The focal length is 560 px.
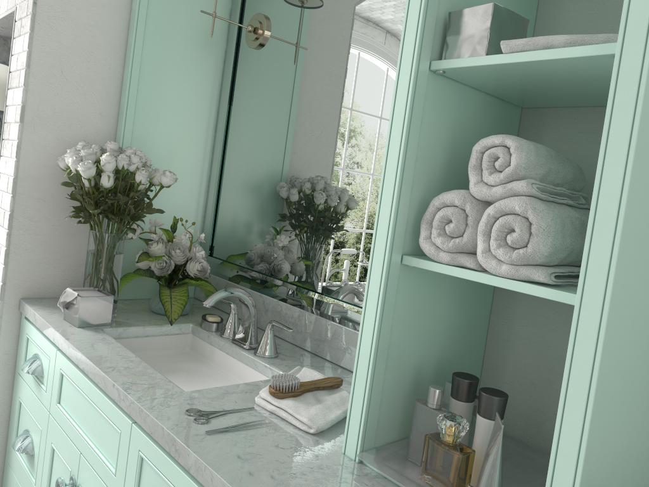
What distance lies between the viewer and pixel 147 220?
2393 millimetres

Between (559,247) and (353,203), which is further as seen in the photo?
(353,203)

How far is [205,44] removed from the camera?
2465mm

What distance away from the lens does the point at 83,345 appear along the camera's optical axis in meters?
1.71

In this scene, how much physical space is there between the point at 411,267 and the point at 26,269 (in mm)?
1620

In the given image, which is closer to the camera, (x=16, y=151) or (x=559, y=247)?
(x=559, y=247)

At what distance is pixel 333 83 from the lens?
6.56ft

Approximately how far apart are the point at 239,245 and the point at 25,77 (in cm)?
102

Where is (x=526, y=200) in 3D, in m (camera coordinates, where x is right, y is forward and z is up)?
(0.36, 1.01, 0.03)

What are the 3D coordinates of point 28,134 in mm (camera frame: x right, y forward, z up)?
(-1107, 2098, 318)

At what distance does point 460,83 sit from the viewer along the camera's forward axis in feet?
4.16

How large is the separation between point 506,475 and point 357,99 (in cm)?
122

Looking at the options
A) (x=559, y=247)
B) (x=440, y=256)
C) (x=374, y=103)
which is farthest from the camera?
(x=374, y=103)

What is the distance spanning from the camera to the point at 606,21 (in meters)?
1.31

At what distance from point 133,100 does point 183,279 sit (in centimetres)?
76

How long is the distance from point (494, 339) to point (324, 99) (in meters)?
1.03

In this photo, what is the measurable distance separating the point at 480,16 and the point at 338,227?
0.96 m

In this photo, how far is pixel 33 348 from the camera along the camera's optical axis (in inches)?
79.8

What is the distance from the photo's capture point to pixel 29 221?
7.02 feet

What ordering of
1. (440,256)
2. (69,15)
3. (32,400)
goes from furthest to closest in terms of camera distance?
(69,15)
(32,400)
(440,256)

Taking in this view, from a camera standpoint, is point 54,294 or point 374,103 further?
point 54,294

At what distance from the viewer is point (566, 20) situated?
4.53 ft

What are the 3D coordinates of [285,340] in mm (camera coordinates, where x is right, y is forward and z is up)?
(-144, 2075, -444)
